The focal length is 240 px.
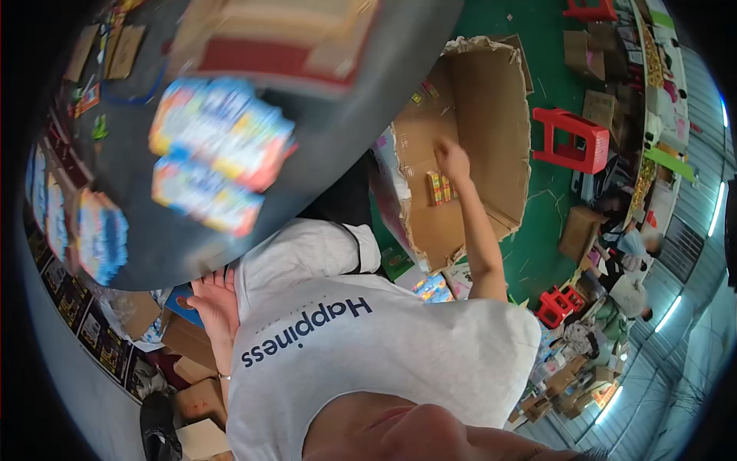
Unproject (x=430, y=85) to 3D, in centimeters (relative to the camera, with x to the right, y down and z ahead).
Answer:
(14.3, -46.3, 63.2)

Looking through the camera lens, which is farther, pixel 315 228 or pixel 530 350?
pixel 315 228

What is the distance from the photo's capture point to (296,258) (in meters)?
0.34

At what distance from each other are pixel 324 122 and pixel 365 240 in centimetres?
23.9

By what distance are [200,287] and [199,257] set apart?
0.249ft

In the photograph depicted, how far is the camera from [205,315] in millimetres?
255

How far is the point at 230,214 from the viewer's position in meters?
0.23

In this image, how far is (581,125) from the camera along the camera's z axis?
3.099 feet

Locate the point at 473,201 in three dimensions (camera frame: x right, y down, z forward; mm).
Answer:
(187, -64, 472)

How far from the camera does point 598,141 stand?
2.803ft

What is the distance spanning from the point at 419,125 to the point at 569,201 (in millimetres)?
2272

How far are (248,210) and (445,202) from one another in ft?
2.35

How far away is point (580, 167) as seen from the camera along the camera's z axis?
1078 millimetres

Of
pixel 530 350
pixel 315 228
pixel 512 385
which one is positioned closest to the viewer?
pixel 512 385

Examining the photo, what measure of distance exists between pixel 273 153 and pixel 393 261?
0.99 meters

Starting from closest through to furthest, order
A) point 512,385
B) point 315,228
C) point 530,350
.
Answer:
point 512,385 → point 530,350 → point 315,228

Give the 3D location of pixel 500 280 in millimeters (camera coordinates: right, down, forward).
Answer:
(217, 90, 398)

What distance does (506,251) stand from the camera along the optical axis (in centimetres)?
171.6

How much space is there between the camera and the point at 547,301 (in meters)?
2.87

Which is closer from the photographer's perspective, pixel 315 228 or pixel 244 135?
pixel 244 135

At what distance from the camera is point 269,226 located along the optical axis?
0.886 ft

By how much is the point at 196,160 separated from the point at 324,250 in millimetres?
241
